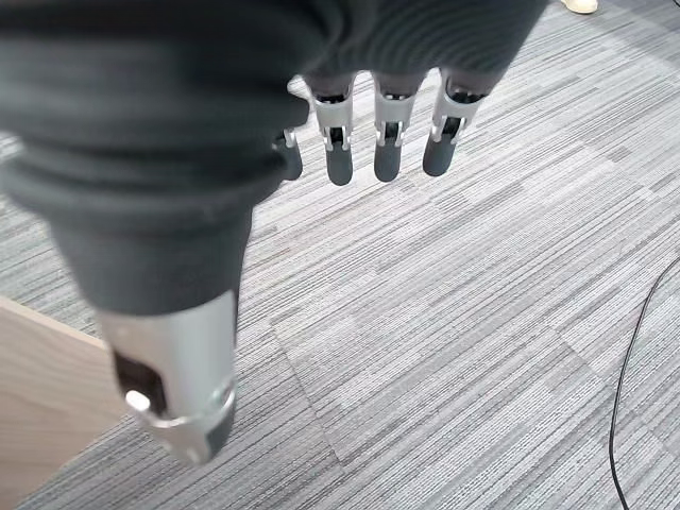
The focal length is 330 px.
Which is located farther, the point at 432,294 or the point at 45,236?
the point at 45,236

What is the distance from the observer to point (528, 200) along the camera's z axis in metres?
0.686

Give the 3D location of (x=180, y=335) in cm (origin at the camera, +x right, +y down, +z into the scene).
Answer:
(-3.1, 1.4, 7.3)

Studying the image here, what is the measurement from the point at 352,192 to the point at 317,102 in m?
0.598

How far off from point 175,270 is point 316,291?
22.02 inches

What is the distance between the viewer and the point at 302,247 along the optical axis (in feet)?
2.194

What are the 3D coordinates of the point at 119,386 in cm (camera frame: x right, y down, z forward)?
(-5.0, 2.8, 8.3)

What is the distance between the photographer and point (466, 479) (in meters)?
0.473

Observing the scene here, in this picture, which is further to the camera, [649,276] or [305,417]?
[649,276]

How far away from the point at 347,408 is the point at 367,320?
14.9cm

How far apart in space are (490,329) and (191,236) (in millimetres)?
600

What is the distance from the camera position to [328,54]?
71 millimetres

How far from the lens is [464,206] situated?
2.265ft

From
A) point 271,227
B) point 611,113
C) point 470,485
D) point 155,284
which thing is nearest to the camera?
point 155,284

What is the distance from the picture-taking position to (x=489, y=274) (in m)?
0.616

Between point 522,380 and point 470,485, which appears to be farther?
point 522,380

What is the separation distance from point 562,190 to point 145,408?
0.833m

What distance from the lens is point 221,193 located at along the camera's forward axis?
6.1 centimetres

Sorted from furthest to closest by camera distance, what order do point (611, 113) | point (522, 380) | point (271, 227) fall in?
1. point (611, 113)
2. point (271, 227)
3. point (522, 380)

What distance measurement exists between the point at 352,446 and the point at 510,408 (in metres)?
0.247

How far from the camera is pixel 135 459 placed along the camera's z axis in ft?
1.669

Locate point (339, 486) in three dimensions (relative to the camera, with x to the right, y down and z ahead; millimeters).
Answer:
(22, 305, 479)

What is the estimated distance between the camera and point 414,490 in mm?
471
